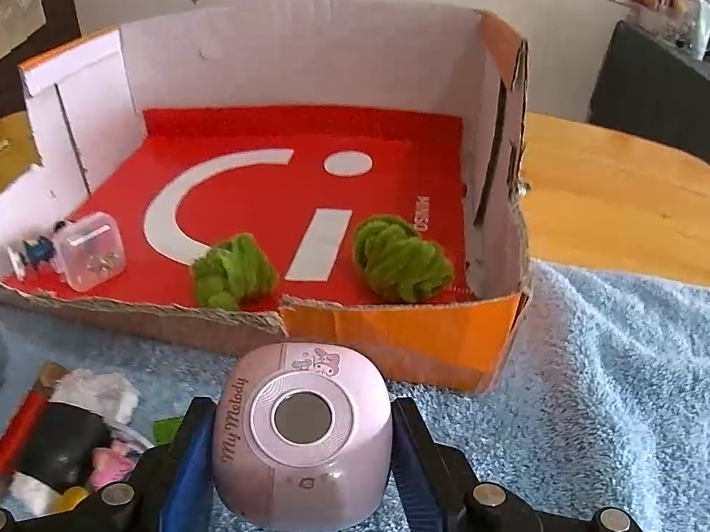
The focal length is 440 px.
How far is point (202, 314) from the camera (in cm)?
12.9
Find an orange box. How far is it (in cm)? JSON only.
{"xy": [352, 55], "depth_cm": 26.2}
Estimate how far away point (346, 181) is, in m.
0.266
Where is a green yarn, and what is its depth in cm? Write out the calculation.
Pixel: (404, 268)
Edges: (366, 281), (425, 240)
Apparent size = sqrt((425 - 366)**2 + (281 - 240)**2) = 72 px
Actual size ~ 3.0 cm
Depth = focal length * actual size / apparent size = 440 * 3.0 / 72 = 18.3 cm
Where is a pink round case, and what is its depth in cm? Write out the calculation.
Pixel: (301, 445)
Edges: (214, 430), (391, 444)
Apparent size = sqrt((391 - 214)**2 + (444 - 430)**2) = 178 px
Actual size ~ 4.2 cm
Depth = focal length * actual size / apparent size = 440 * 4.2 / 178 = 10.4 cm
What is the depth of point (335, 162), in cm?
28.4
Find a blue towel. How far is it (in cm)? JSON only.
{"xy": [670, 403], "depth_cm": 13.5}
